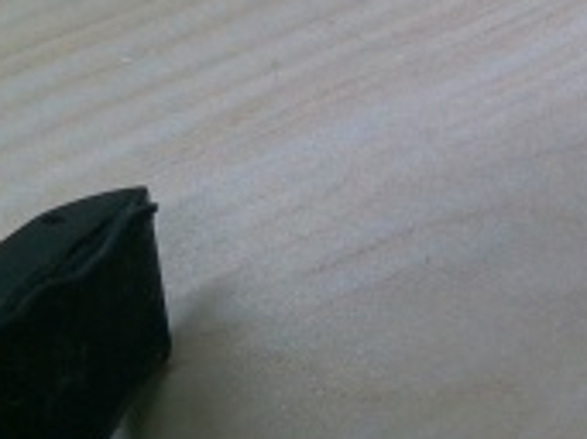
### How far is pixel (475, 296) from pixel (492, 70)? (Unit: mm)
About 36 mm.

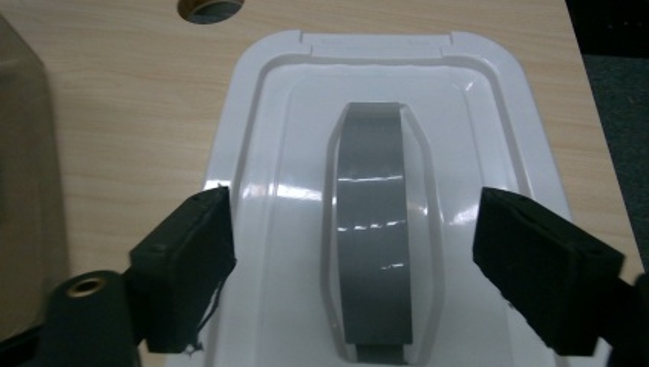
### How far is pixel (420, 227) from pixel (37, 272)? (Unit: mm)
About 183 mm.

